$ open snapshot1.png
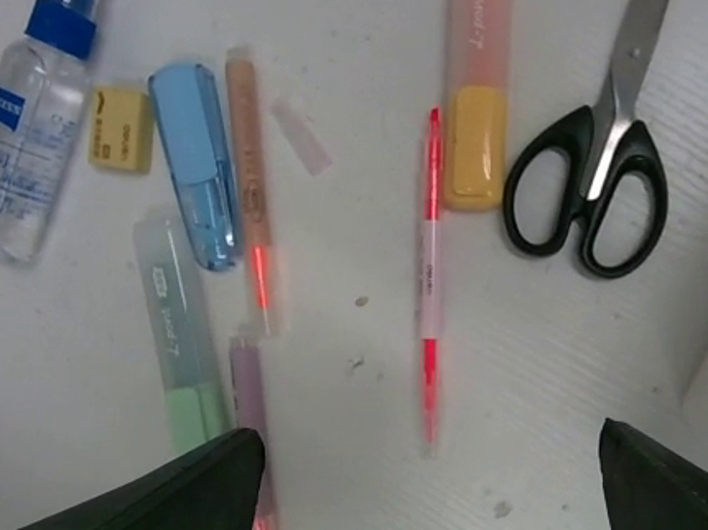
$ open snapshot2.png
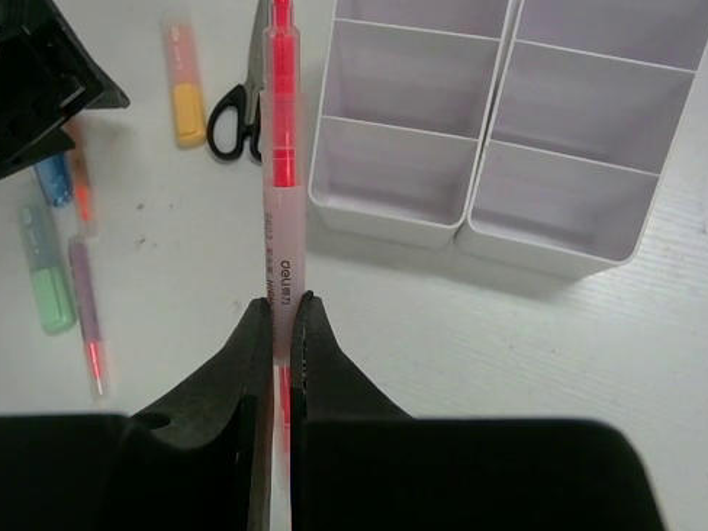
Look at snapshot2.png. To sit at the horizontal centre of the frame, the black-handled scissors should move right.
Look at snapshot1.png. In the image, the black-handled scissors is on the right.
